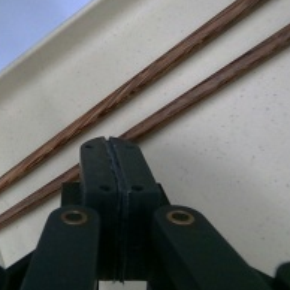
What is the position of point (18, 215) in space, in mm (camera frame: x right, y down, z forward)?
(-49, 28, 120)

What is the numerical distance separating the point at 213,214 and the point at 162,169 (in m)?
0.021

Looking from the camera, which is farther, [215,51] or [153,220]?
[215,51]

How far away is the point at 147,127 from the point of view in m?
0.119

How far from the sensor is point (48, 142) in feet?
0.400

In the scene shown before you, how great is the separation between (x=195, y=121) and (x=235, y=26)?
0.125 ft

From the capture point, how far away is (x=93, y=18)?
0.432 ft

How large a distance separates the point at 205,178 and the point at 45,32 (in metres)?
0.099

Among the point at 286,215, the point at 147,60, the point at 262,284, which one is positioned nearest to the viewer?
the point at 262,284

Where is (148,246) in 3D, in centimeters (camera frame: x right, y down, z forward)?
(0.1, 2.3, 7.4)

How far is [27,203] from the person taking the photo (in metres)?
0.120

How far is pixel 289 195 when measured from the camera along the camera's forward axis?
0.104 m

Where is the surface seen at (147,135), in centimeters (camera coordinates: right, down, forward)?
(0.0, -0.3, 11.9)

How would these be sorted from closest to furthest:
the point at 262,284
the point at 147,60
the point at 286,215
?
1. the point at 262,284
2. the point at 286,215
3. the point at 147,60

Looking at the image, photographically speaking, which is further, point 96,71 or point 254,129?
point 96,71

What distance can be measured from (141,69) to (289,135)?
0.180 ft

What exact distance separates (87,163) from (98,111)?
43 millimetres

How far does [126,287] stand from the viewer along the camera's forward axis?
0.343ft

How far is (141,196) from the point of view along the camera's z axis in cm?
7.1

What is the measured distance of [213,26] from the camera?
12.2 cm

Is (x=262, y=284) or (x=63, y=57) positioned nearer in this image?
(x=262, y=284)

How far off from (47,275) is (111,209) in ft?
0.081

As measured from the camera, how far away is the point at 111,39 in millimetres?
134
